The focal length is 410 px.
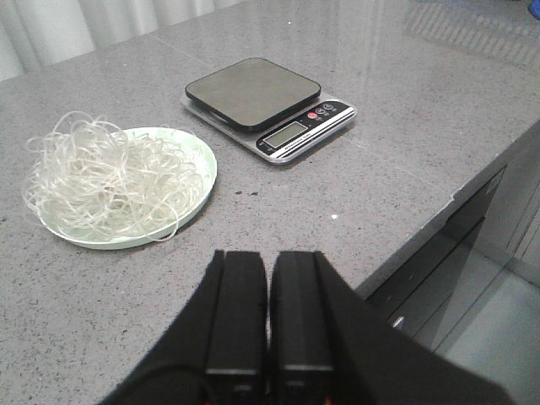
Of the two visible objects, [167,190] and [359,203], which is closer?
[167,190]

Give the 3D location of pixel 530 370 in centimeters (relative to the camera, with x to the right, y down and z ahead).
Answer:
(71.2, 51.3, 113.9)

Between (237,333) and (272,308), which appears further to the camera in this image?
(272,308)

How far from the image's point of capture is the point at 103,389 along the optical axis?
29.6cm

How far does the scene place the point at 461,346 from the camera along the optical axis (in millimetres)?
1196

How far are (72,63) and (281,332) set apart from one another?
0.749m

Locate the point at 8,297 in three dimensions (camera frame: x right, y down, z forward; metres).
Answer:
(-0.225, 0.098, 0.358)

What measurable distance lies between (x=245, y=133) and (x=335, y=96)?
0.554ft

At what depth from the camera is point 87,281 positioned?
36.6cm

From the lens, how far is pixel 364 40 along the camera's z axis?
0.720 m

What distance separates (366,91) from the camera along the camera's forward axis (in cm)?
59.1

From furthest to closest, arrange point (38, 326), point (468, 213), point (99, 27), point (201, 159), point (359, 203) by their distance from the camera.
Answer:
point (99, 27)
point (468, 213)
point (201, 159)
point (359, 203)
point (38, 326)

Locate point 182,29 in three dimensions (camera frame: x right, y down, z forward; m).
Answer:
(-0.170, -0.299, 0.805)

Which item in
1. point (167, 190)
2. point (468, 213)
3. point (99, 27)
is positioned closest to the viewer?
point (167, 190)

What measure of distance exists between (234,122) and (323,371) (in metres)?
0.422

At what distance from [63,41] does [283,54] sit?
0.378m

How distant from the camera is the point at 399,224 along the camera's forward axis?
0.398 meters

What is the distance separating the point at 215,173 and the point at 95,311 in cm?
17.1

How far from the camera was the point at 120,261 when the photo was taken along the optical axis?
380mm

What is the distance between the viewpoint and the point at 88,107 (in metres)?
0.596

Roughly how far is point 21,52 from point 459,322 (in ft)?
4.248

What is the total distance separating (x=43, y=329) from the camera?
0.334 metres

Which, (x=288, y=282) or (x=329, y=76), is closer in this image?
(x=288, y=282)
